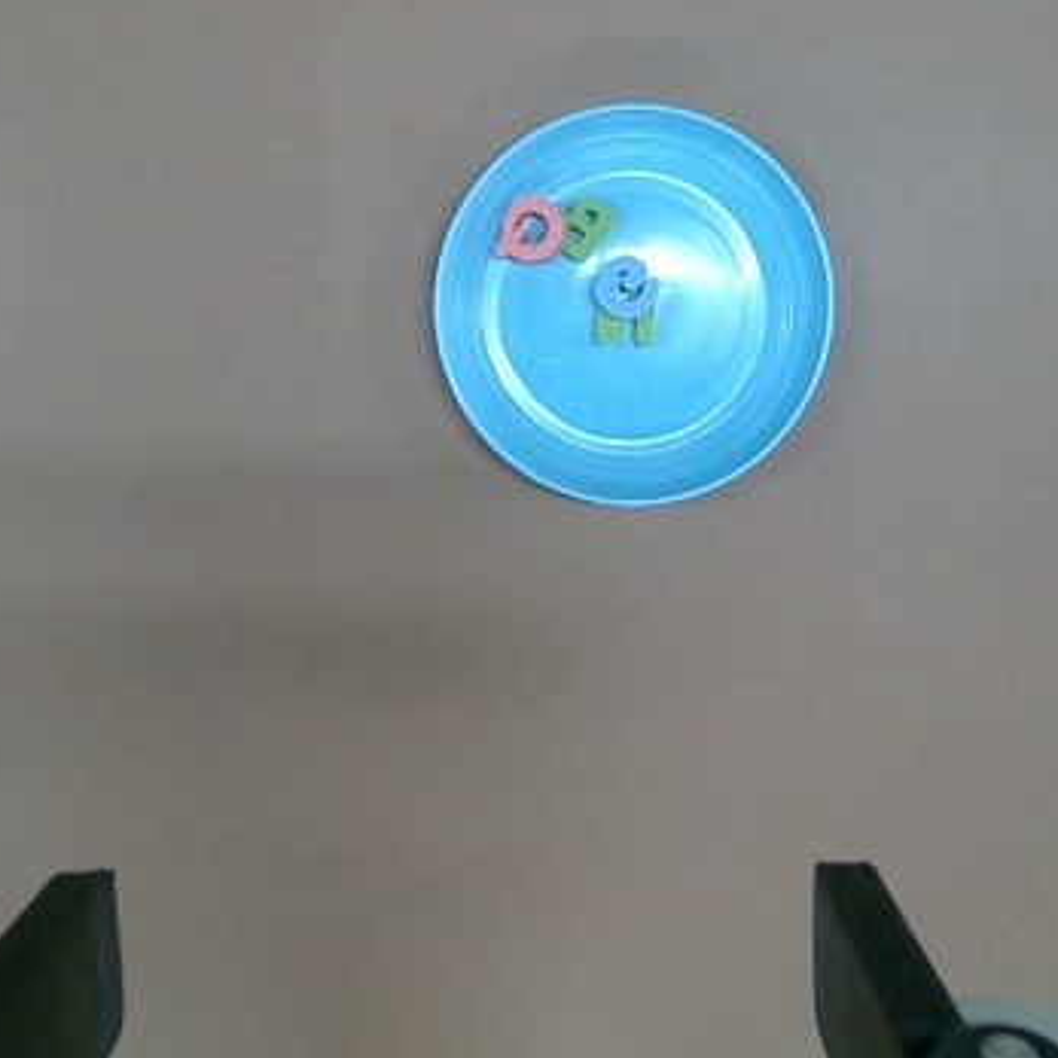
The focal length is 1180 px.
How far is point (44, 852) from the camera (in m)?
0.644
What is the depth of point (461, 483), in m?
0.619
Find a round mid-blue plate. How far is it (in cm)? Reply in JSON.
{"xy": [635, 275], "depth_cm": 59.6}
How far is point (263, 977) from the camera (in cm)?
64.7
